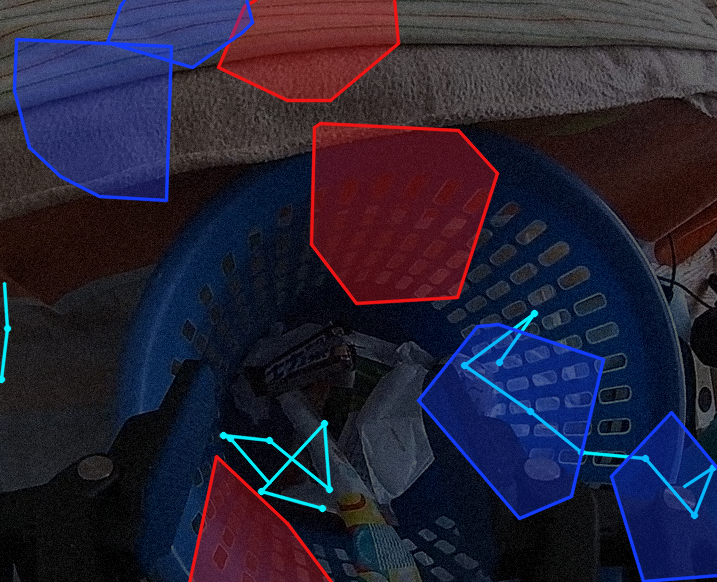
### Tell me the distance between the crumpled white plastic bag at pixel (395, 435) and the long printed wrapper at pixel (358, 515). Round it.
about 8 centimeters

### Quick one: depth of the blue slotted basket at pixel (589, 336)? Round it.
about 26 centimeters

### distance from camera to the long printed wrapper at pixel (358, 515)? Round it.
about 27 centimeters

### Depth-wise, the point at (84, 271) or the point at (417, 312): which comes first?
the point at (84, 271)

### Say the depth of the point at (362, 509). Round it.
about 27 centimeters

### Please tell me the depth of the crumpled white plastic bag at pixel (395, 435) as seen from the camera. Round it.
about 33 centimeters

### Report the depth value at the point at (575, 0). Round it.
about 17 centimeters

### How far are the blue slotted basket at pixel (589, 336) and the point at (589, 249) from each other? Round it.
about 6 centimeters

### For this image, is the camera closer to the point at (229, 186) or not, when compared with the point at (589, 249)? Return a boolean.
true

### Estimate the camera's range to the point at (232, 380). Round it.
about 37 centimeters

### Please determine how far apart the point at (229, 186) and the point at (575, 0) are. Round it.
about 17 centimeters

